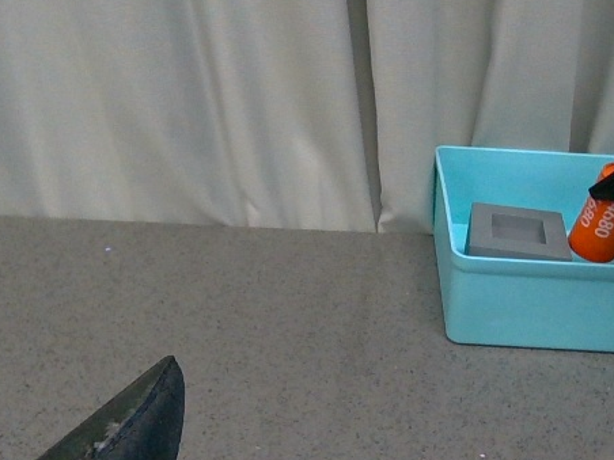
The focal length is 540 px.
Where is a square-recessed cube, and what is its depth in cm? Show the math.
Position in the image: (503, 231)
Edges: (469, 229), (565, 236)
Span in the image = √((565 - 469)² + (236 - 229)²) = 96 px
Real span ≈ 9.0 cm
Depth = focal length · real span / span in the image = 540 · 9.0 / 96 = 50.6 cm
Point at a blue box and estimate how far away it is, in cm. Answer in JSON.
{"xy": [526, 303], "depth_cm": 46.6}
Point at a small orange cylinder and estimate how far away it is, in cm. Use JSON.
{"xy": [605, 224], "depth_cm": 48.4}
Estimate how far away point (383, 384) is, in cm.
46.2
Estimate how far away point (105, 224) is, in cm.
67.5
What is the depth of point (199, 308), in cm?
54.1
